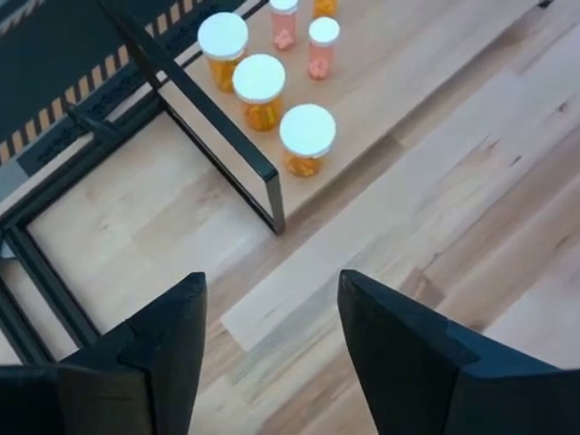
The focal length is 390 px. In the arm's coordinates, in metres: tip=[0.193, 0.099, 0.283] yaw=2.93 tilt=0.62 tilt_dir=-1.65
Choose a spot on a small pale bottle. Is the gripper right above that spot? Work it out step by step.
Small pale bottle: at (324, 28)
Spot straight below the gripper: (273, 317)
Offset right in the picture ≈ 0.050 m
Offset up in the picture ≈ 0.243 m
Picture right, in the arm's axes = (cos(yaw), sin(yaw)) = (cos(2.93), sin(2.93)) = (-0.978, 0.210)
Picture up, in the arm's axes = (-sin(yaw), cos(yaw)) = (-0.210, -0.978)
Move = offset right × picture right + offset up × picture up = 0.050 × (-0.978, 0.210) + 0.243 × (-0.210, -0.978) = (-0.100, -0.227) m
New position = tip + move = (0.193, 0.099) + (-0.100, -0.227) = (0.093, -0.128) m
Distance to move = √((-0.100)² + (-0.227)²) = 0.248 m
Lined up (within 0.02 m)? 0.248 ≥ 0.02, so no
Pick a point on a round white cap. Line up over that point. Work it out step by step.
Round white cap: at (308, 125)
Spot straight below the gripper: (273, 317)
Offset right in the picture ≈ 0.032 m
Offset up in the picture ≈ 0.149 m
Picture right, in the arm's axes = (cos(yaw), sin(yaw)) = (cos(2.93), sin(2.93)) = (-0.978, 0.210)
Picture up, in the arm's axes = (-sin(yaw), cos(yaw)) = (-0.210, -0.978)
Move = offset right × picture right + offset up × picture up = 0.032 × (-0.978, 0.210) + 0.149 × (-0.210, -0.978) = (-0.063, -0.139) m
New position = tip + move = (0.193, 0.099) + (-0.063, -0.139) = (0.130, -0.040) m
Distance to move = √((-0.063)² + (-0.139)²) = 0.153 m
Lined up to begin with (within 0.02 m)? 0.153 ≥ 0.02, so no
